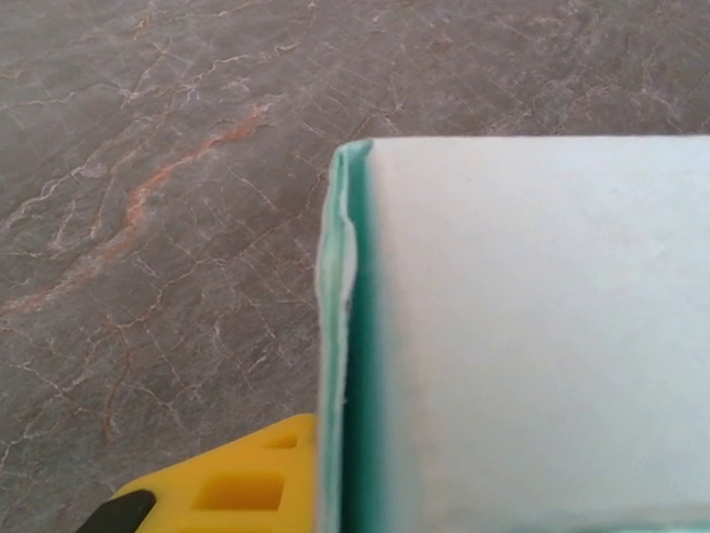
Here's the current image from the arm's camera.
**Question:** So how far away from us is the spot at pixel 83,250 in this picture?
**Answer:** 18.7 centimetres

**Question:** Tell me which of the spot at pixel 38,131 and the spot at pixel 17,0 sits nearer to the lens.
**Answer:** The spot at pixel 38,131

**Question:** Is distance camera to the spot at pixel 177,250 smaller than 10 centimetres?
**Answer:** No

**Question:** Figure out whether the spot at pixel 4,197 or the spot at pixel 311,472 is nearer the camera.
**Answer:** The spot at pixel 311,472

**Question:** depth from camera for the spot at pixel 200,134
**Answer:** 22.5 centimetres

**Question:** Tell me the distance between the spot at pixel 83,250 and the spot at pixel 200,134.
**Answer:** 7.4 centimetres

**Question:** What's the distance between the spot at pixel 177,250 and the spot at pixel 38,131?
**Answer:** 8.6 centimetres

